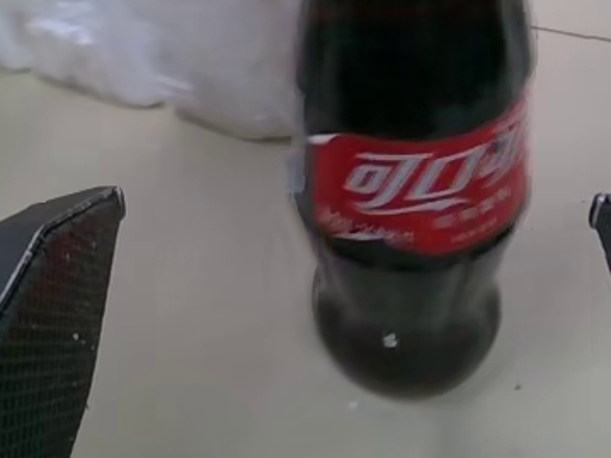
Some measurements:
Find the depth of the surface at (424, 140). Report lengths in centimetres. 12.6 cm, roughly.
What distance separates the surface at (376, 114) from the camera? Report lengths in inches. That's 4.9 in.
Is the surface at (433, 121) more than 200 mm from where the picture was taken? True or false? False
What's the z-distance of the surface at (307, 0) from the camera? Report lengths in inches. The camera is 5.0 in from the surface at (307, 0).
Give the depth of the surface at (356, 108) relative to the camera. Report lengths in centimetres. That's 12.5 cm.
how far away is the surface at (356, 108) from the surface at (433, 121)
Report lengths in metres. Around 0.014 m.
